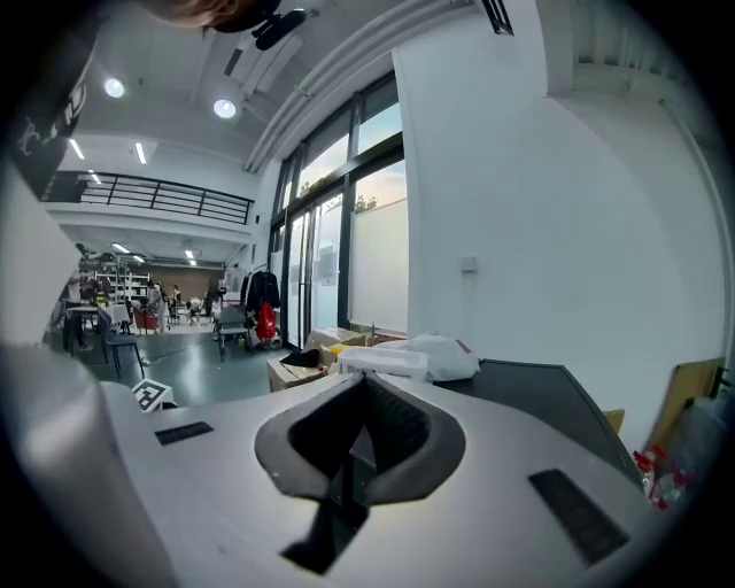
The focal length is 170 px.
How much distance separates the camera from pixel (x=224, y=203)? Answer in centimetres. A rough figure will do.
Somewhere near 390 cm.
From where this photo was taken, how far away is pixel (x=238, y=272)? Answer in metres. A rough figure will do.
Depth: 4.22 m.
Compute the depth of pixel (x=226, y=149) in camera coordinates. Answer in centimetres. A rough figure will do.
Looks like 351 cm.
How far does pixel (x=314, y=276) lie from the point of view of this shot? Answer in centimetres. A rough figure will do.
It's about 245 cm away.
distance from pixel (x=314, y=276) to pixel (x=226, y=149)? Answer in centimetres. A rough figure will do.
approx 534 cm
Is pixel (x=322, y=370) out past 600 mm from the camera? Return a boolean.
True
